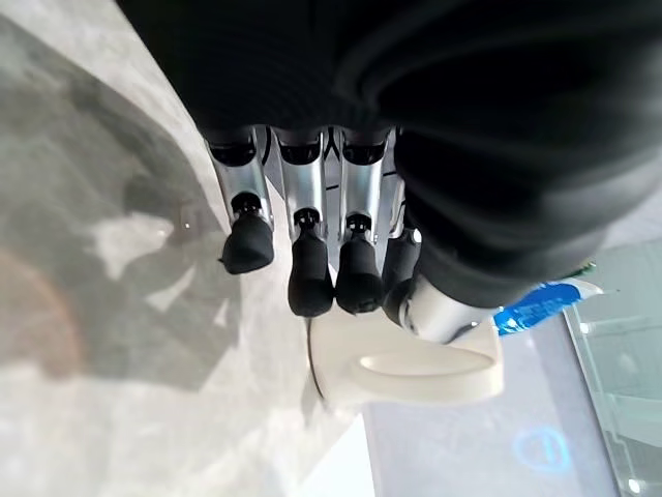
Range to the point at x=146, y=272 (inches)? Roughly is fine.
5 inches.
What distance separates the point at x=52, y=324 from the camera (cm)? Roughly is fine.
8 centimetres.
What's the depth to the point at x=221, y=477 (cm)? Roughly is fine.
14 centimetres.
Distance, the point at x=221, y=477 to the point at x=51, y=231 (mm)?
112 millimetres.
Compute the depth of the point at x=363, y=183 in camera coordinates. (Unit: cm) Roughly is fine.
13 centimetres.
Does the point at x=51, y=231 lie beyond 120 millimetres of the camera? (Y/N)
N.
